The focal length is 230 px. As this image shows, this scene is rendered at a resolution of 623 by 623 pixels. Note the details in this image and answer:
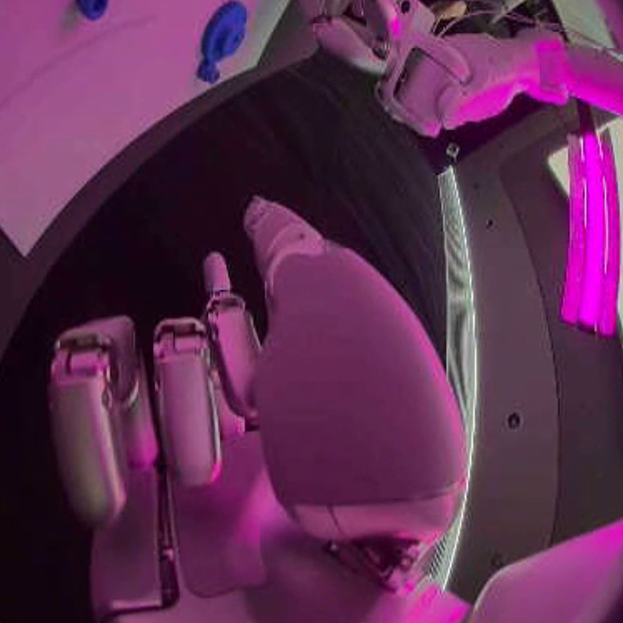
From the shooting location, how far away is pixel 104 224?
6.66 inches

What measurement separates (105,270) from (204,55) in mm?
215

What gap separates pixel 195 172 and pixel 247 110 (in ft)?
0.561

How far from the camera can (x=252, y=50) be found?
0.774 ft

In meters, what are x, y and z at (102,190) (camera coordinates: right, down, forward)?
(-0.222, -0.104, 0.158)

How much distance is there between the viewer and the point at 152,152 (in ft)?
0.680

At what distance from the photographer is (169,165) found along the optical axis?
0.231 m

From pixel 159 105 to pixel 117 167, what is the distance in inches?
3.02

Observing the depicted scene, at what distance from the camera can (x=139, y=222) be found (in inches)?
8.10

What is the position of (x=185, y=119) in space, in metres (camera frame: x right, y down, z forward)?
(-0.174, -0.221, 0.240)

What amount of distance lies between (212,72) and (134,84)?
10.2 centimetres

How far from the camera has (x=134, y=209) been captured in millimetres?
198

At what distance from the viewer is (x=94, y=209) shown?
0.509 feet

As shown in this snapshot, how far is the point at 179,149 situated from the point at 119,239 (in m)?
0.133

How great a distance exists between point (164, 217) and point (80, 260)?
0.113 meters

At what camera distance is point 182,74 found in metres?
0.150

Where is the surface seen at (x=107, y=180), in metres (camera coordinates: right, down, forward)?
(-0.218, -0.114, 0.160)

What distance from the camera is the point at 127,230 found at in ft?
0.637
